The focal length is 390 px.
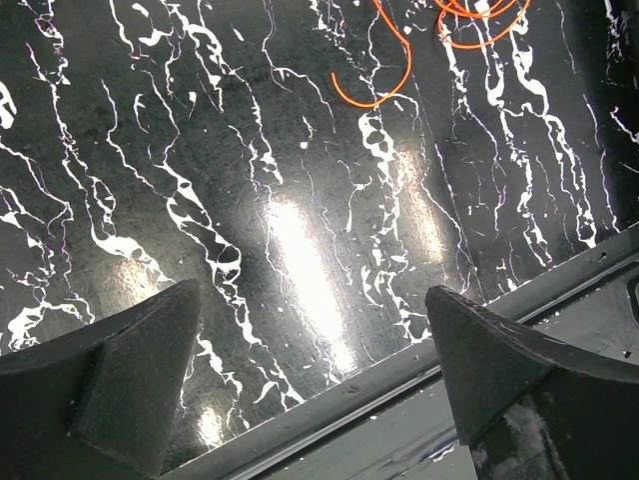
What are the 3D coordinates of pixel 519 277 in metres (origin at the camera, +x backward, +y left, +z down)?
(-0.376, -0.193, 0.033)

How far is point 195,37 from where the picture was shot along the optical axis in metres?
0.29

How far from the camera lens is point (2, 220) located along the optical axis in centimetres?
26.1

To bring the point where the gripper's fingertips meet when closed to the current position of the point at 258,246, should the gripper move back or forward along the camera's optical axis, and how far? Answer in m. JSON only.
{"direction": "forward", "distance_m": 0.158}

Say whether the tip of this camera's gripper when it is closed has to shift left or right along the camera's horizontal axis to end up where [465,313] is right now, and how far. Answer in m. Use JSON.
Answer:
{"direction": "right", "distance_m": 0.045}

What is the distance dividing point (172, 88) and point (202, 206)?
0.291ft

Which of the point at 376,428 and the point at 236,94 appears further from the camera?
the point at 376,428

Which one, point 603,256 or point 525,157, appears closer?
point 525,157

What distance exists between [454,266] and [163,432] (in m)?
0.30

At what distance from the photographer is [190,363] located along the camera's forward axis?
0.30 meters

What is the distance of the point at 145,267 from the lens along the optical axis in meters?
0.29

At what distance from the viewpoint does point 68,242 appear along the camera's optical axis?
0.893 ft

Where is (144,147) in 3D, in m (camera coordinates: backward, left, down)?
(-0.282, 0.129, -0.070)

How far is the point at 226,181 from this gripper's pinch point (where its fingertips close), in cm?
17.8

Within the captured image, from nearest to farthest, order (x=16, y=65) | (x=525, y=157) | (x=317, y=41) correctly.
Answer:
(x=16, y=65) < (x=317, y=41) < (x=525, y=157)

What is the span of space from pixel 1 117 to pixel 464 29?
0.37 m

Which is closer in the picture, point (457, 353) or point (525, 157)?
point (457, 353)

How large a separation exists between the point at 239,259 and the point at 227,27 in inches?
6.94

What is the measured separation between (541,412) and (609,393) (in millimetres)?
20

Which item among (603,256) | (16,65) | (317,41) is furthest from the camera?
(603,256)

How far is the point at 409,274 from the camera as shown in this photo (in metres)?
0.34

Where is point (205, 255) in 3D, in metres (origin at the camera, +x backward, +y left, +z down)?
(-0.297, 0.088, 0.009)

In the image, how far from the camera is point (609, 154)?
39.6 cm

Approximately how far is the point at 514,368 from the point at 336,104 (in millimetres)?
272

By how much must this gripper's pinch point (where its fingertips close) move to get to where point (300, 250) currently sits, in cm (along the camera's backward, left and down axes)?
(-16.7, 1.5, -1.4)

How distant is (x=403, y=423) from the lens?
1.146 feet

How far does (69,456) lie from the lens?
0.07 m
